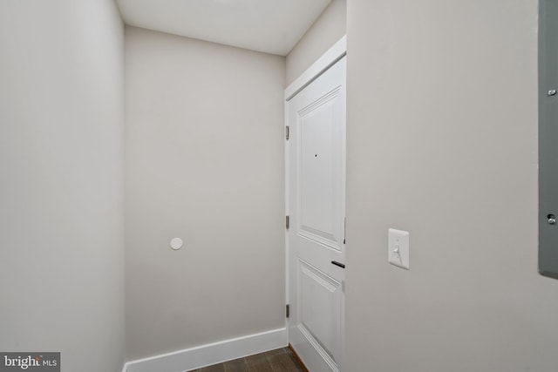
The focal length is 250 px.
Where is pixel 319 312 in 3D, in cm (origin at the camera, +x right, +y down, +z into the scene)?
(27, 84, 168)

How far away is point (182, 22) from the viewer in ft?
5.44

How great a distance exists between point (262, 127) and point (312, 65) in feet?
1.99

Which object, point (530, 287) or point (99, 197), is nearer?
point (530, 287)

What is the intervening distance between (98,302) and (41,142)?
2.64ft

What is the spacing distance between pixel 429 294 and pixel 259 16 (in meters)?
1.73

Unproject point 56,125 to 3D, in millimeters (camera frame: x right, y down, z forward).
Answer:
(-676, -185, 771)

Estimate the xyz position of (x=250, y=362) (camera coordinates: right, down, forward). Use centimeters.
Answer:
(-21, 133, 190)

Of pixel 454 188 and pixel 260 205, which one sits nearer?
pixel 454 188

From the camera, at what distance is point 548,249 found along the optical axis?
45 centimetres

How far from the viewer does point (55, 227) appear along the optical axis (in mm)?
769

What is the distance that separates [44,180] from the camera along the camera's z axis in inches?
28.0

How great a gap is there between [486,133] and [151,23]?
1.97 metres

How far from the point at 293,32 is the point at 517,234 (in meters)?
1.78

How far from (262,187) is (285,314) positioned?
1.08 metres

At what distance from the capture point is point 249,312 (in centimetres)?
203

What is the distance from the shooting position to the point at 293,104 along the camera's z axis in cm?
201

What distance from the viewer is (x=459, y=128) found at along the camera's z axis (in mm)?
600

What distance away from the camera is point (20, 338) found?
60cm

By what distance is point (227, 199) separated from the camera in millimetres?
1957

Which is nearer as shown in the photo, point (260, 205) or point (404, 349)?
point (404, 349)

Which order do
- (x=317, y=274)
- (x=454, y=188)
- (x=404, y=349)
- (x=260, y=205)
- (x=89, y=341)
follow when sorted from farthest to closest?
(x=260, y=205) > (x=317, y=274) > (x=89, y=341) > (x=404, y=349) > (x=454, y=188)

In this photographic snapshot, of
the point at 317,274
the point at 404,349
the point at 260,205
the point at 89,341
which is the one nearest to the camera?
the point at 404,349
